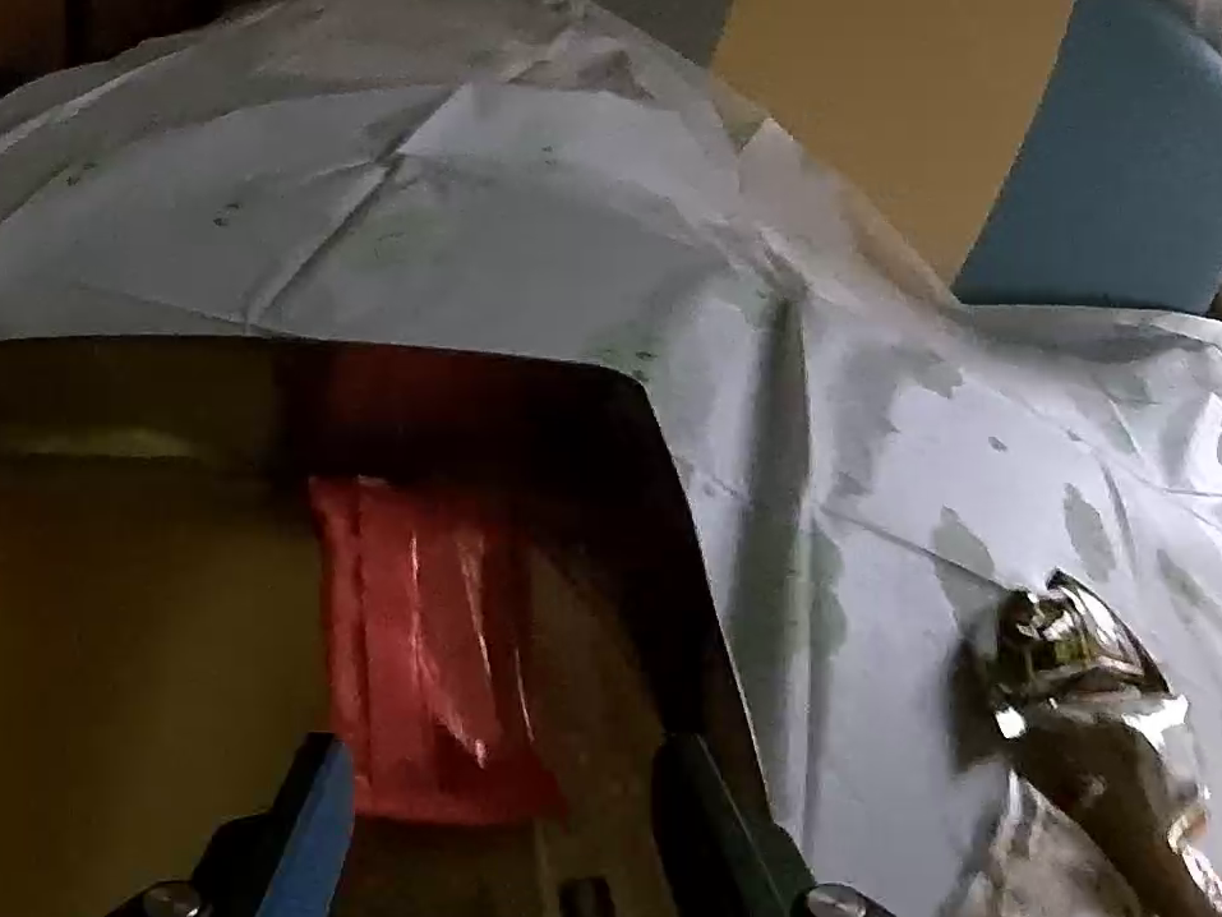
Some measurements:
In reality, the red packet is 5.4 centimetres wide.
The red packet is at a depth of 21.3 centimetres.
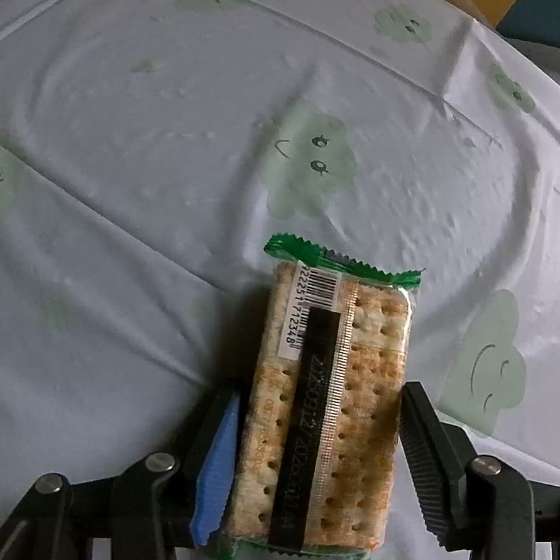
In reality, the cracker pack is 4.2 centimetres wide.
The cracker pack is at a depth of 9.8 centimetres.
